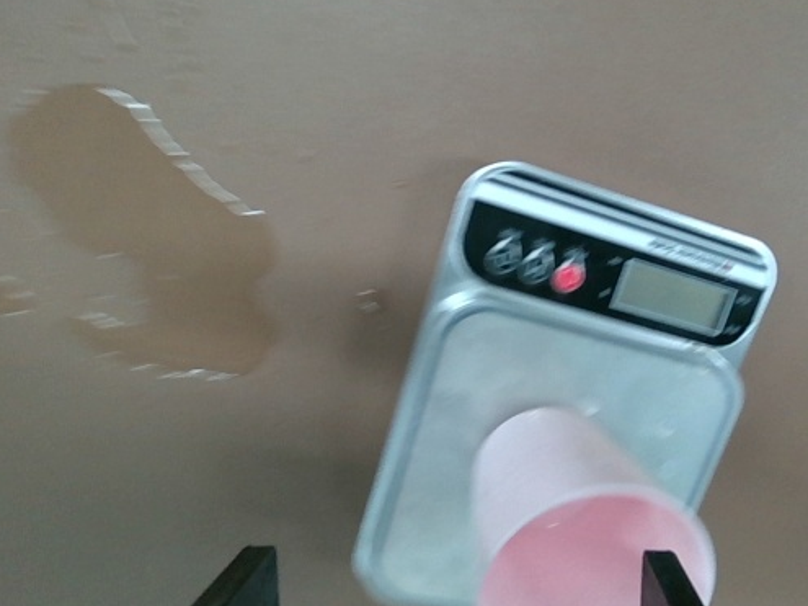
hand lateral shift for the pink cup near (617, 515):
5.2 cm right.
